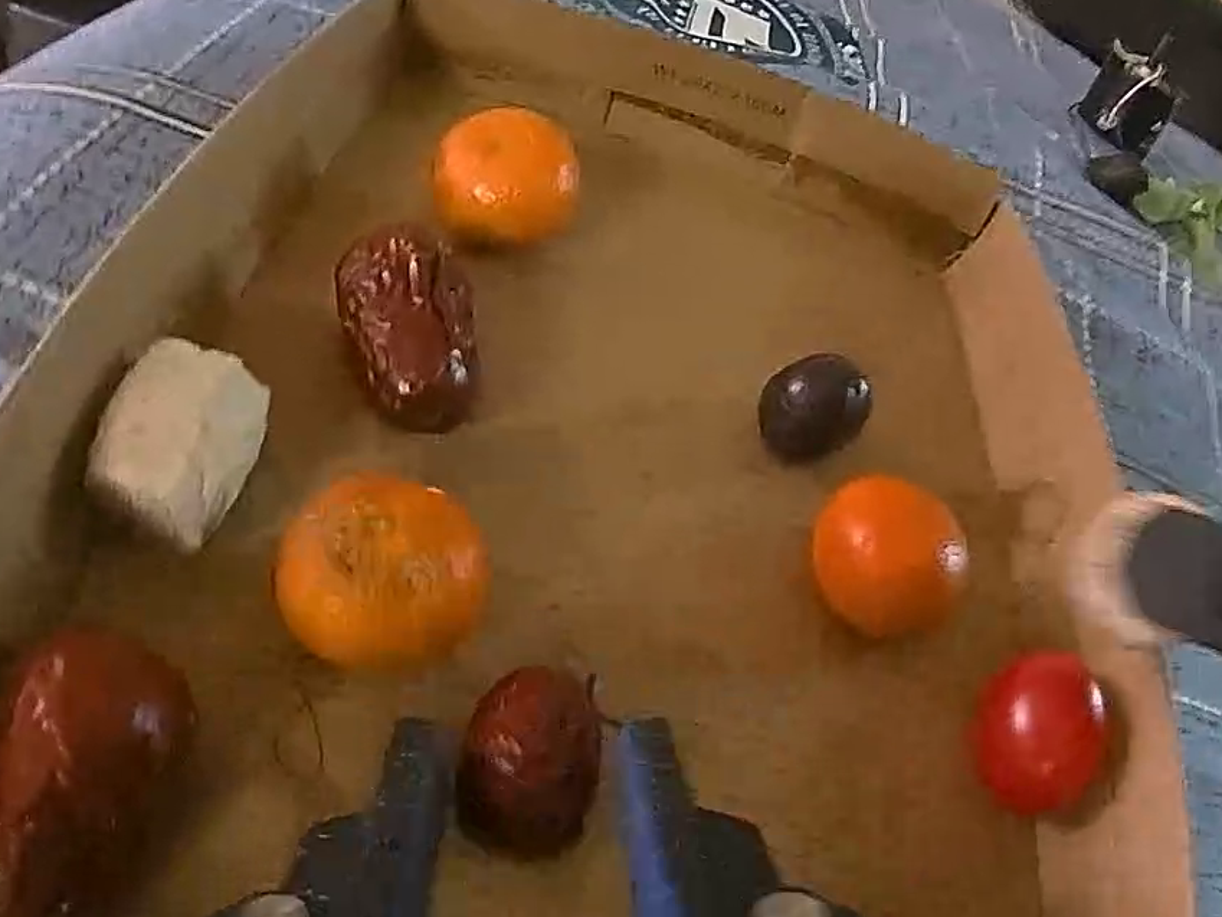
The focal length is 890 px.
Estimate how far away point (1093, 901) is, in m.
0.14
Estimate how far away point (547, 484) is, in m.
0.17
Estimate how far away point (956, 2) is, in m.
0.52
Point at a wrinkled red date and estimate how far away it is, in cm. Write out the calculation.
Location: (405, 295)
Edges: (344, 336), (473, 324)
Size in pixels = sqrt((473 - 344)**2 + (336 - 324)**2) = 130 px
True size ~ 2.5 cm
Depth = focal length * true size / size in pixels = 890 * 2.5 / 130 = 17.1 cm
